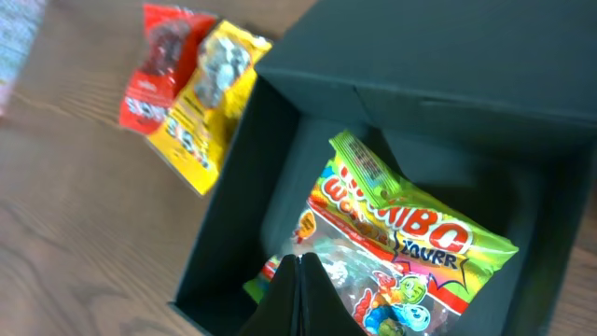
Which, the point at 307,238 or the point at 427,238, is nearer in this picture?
the point at 427,238

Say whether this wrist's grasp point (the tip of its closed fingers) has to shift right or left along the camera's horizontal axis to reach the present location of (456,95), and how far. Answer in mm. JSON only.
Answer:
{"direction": "right", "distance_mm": 83}

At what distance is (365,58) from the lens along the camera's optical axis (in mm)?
192

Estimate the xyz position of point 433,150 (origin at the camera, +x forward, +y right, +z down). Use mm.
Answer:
(225, 103, -12)

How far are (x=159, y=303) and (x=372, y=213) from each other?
25.2 cm

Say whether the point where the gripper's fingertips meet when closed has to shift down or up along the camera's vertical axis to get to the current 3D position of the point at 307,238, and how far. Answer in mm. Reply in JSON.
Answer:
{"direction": "down", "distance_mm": 20}

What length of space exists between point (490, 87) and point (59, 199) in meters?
0.56

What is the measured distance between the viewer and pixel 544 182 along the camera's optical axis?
0.19m

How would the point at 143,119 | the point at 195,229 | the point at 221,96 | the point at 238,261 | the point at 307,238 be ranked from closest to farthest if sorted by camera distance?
the point at 307,238 → the point at 238,261 → the point at 221,96 → the point at 195,229 → the point at 143,119

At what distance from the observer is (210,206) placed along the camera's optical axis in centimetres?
21.4

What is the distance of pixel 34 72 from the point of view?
0.60 meters

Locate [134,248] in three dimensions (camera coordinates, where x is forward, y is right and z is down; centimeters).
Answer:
(35.6, -19.1, 9.7)

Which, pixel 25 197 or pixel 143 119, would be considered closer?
pixel 143 119

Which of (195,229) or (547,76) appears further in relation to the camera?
(195,229)

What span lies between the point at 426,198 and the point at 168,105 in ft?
0.96

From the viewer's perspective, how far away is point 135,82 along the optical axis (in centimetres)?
37.1

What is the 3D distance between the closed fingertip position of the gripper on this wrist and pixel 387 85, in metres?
0.12

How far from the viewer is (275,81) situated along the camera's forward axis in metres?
0.22

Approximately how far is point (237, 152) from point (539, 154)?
0.625 feet

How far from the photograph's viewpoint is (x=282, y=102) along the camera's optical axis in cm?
25.1

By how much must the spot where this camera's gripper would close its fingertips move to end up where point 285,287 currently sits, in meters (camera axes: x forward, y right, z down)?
(-0.022, -0.002, -0.006)

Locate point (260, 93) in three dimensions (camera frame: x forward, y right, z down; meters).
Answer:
(0.226, -0.026, -0.054)

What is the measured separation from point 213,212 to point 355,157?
110mm

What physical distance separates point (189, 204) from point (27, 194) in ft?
1.25

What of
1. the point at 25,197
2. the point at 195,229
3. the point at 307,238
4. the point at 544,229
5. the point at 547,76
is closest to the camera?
the point at 547,76

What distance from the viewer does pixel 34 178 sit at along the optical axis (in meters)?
0.51

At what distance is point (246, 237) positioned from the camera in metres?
0.26
